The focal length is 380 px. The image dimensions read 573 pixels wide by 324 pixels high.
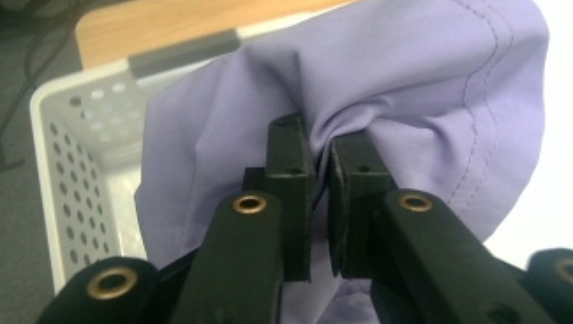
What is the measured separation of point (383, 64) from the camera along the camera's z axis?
104mm

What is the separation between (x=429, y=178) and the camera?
118mm

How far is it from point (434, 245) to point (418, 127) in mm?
58

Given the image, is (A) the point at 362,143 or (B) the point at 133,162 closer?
(A) the point at 362,143

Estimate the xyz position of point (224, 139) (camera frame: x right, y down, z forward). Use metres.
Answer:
(-0.019, -0.007, 0.120)

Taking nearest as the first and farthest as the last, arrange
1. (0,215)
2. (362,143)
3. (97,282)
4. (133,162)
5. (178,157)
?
(97,282) → (362,143) → (178,157) → (133,162) → (0,215)

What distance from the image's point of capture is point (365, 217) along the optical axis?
8.6 cm

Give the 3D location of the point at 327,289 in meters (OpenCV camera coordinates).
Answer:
(0.012, 0.036, 0.108)

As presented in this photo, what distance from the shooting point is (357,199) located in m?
0.09

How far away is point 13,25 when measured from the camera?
121.0cm

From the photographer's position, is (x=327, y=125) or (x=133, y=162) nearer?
(x=327, y=125)

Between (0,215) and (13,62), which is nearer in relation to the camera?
(0,215)

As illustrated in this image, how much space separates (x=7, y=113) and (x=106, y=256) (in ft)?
3.58

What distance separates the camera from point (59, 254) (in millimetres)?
211

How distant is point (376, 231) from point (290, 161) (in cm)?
2.5

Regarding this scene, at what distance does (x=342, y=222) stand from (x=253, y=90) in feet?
0.19

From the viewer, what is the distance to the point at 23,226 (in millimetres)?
979

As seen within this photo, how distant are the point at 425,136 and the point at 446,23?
32 mm

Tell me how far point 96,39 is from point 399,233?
1.378 ft

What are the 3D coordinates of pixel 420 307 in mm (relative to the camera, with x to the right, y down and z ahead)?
(22, 24, 62)

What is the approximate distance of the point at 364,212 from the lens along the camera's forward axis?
0.281ft

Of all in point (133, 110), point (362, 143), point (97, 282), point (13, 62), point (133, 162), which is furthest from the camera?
point (13, 62)

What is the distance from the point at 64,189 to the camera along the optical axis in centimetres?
24.2
